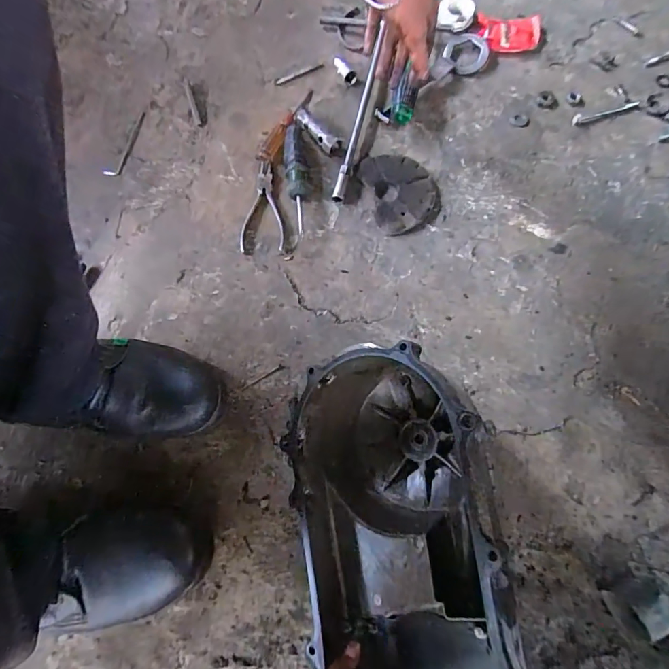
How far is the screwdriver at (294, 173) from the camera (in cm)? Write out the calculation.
Opposite edges: (289, 125), (302, 237)
Physical size across the view ≈ 14.5 cm
Size in pixels = √((302 − 289)² + (237 − 125)²) = 113 px
Focal length ≈ 430 px
Distance from the camera = focal length × physical size / size in pixels = 430 × 14.5 / 113 = 55.2 cm
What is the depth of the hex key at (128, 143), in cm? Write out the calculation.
Opposite edges: (146, 113), (105, 176)
Physical size across the view ≈ 10.3 cm
Size in pixels = √((146 − 105)² + (176 − 113)²) = 75 px
Distance from the camera = focal length × physical size / size in pixels = 430 × 10.3 / 75 = 59.1 cm
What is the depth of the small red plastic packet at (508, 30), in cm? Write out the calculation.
Opposite edges: (477, 32), (541, 35)
Physical size across the view ≈ 9.1 cm
Size in pixels = √((541 − 477)² + (35 − 32)²) = 64 px
Distance from the camera = focal length × physical size / size in pixels = 430 × 9.1 / 64 = 61.1 cm
